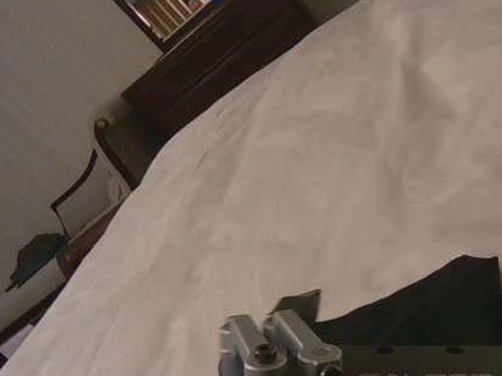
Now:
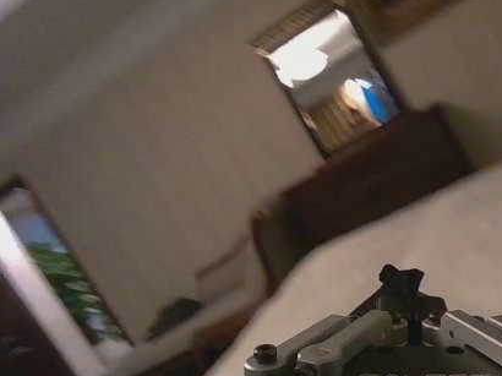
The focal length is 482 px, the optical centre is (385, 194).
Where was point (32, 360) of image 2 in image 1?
out of view
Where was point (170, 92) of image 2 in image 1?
out of view
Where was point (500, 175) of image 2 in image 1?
[342, 16]
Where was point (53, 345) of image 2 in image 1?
out of view
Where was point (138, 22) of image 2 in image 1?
out of view
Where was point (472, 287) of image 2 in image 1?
[318, 101]
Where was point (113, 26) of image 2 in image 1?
out of view
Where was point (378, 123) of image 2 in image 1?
out of view
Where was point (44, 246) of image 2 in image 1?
out of view
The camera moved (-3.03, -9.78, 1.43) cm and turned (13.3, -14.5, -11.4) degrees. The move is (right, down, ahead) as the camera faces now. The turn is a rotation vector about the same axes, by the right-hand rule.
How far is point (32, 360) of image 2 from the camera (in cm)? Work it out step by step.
Same point in image 1: out of view, so can't triangulate
Depth ≈ 402.6 cm
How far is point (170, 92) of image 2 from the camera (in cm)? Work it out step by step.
Same point in image 1: out of view, so can't triangulate
Depth ≈ 350.6 cm
